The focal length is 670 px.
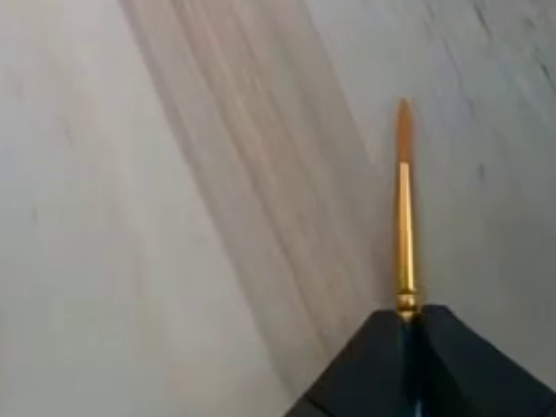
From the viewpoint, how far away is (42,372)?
0.312 feet

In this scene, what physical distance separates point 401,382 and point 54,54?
0.209ft

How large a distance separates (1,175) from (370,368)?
0.187ft

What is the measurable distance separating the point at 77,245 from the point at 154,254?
0.011m

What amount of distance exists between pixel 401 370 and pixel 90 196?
4.7 centimetres

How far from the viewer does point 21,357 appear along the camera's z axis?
9.6cm

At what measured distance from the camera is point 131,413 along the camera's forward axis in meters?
0.091

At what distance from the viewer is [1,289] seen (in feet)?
0.319

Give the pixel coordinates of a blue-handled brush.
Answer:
[405, 206]

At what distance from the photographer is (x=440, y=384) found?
8.2cm

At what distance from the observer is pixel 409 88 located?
0.275 feet

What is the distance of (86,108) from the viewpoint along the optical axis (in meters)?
0.095

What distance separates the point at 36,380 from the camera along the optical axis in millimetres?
95

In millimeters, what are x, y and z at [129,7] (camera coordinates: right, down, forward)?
(-19, -27, 95)

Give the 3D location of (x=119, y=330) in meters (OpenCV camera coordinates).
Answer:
(-0.021, 0.016, 0.092)
